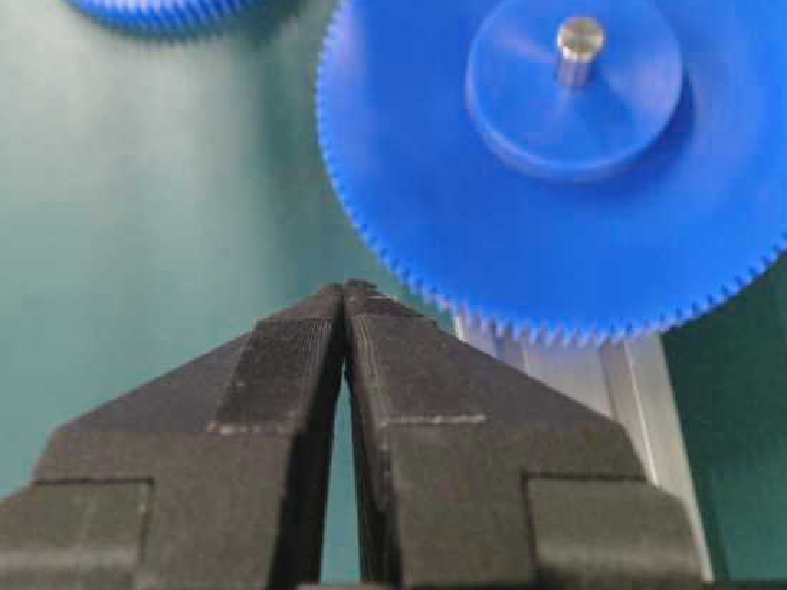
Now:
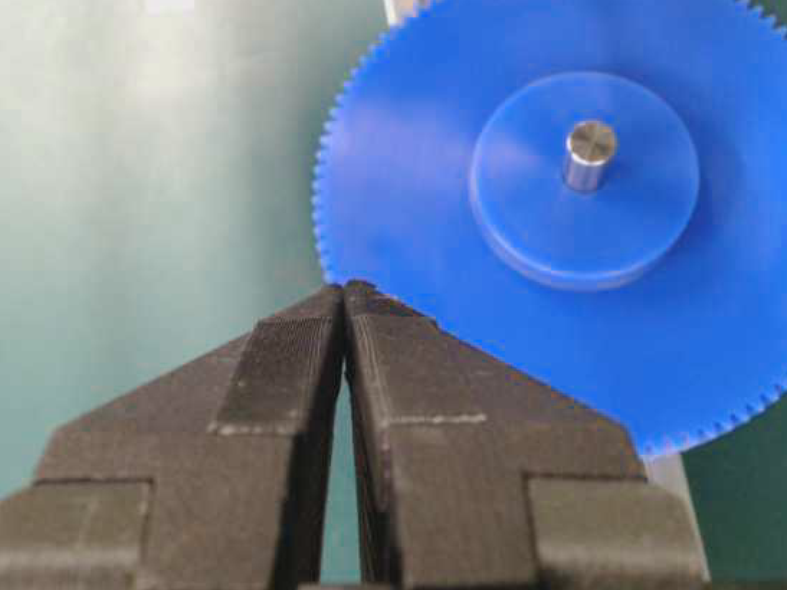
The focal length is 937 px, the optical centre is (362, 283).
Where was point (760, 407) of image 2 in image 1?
[735, 289]
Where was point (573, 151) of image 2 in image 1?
[563, 46]
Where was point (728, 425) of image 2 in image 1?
[704, 304]
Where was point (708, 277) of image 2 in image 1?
[689, 169]
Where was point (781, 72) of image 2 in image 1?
out of view
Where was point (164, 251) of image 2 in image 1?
[171, 162]
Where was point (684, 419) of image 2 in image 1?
[665, 300]
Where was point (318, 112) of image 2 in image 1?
[317, 29]
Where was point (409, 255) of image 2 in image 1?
[407, 153]
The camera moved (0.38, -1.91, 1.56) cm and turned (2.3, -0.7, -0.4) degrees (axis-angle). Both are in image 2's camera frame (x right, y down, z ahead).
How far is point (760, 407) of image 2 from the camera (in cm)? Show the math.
In image 1: (735, 289)
Lens distortion: small
Corrected for the turn = (735, 289) rotated by (-2.3, 0.7, 0.4) degrees = (749, 329)
Shift in y = 329 − 407 = -78 px
Pixels from centre = 329 − 283 = 46 px
Depth = (focal length × move down − pixels from centre × move ahead) / shift = (937 × (-1.91) − 46 × 1.56) / (-78) = (-1789.67 − 71.76) / (-78) = -1861.43 / (-78) = 23.9 cm
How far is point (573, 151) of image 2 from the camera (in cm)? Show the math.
In image 1: (563, 46)
Lens distortion: small
Corrected for the turn = (563, 46) rotated by (-2.3, 0.7, 0.4) degrees = (575, 86)
Shift in y = 86 − 151 = -65 px
Pixels from centre = 86 − 283 = -197 px
Depth = (focal length × move down − pixels from centre × move ahead) / shift = (937 × (-1.91) − (-197) × 1.56) / (-65) = (-1789.67 − (-307.32)) / (-65) = -1482.35 / (-65) = 22.8 cm
